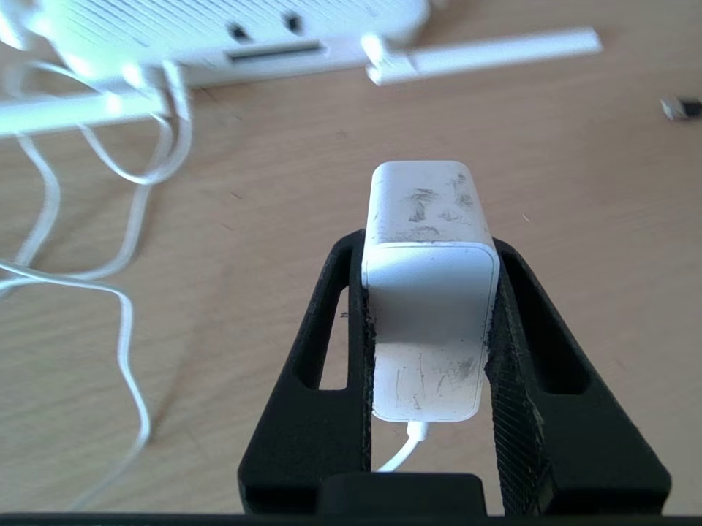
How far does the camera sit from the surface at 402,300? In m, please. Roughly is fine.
0.11

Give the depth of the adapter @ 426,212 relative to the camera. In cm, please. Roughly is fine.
11

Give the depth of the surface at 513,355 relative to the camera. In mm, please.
88

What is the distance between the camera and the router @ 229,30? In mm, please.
250

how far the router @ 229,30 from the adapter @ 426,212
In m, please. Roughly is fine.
0.19

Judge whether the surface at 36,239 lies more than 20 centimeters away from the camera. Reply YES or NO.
YES.

